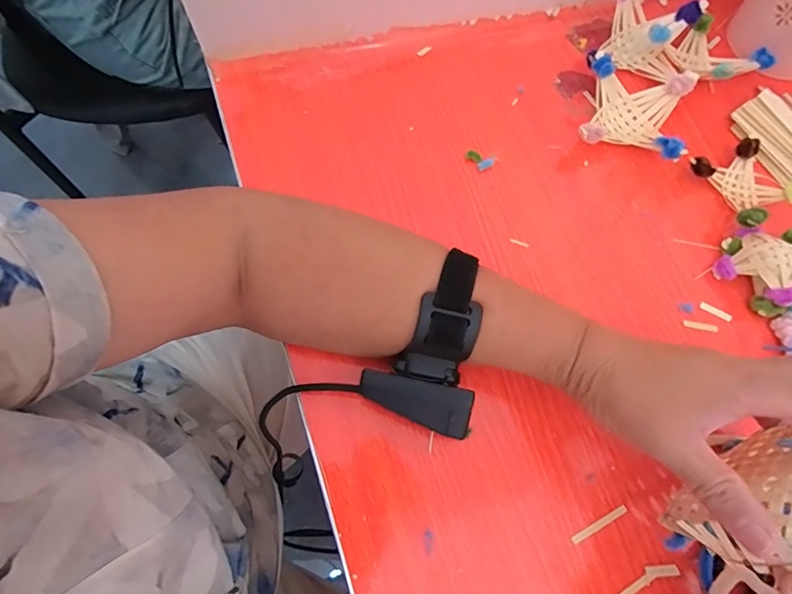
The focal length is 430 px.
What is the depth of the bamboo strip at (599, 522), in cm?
26.9
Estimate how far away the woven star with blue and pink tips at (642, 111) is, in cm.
36.3
